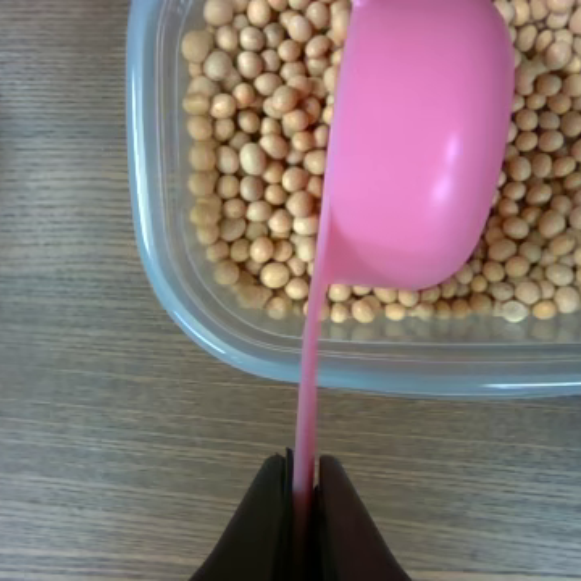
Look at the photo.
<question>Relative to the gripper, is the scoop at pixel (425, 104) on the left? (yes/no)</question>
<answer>No</answer>
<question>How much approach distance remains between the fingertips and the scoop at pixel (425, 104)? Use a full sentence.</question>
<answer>Moving straight along its axis, the tool tip reaches the level of the scoop at pixel (425, 104) after 1.5 inches.</answer>
